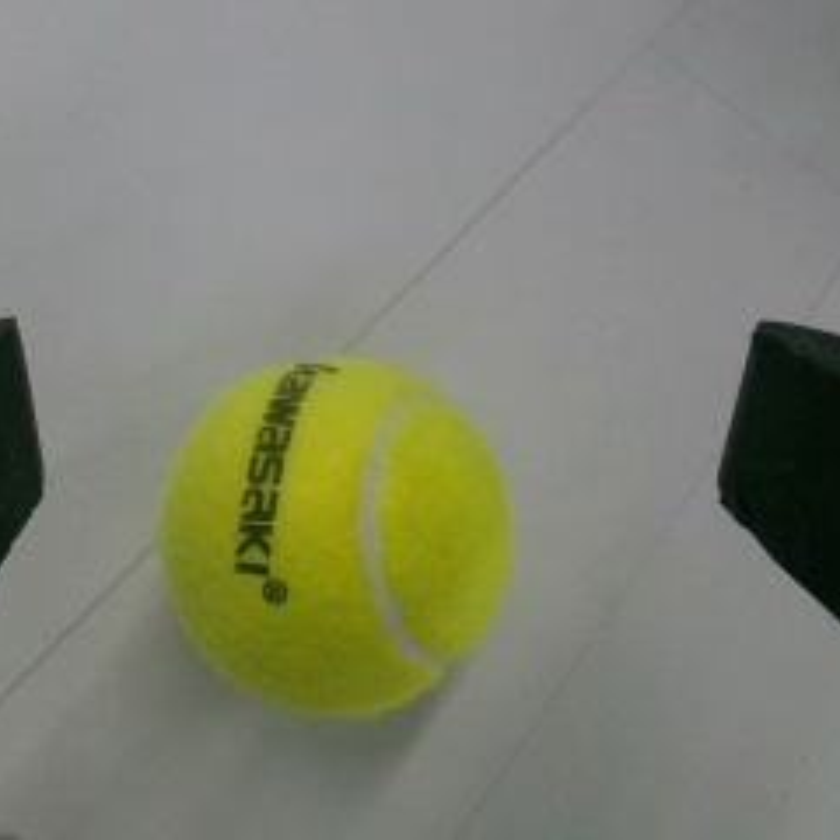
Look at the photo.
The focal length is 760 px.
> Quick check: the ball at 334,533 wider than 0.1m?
no
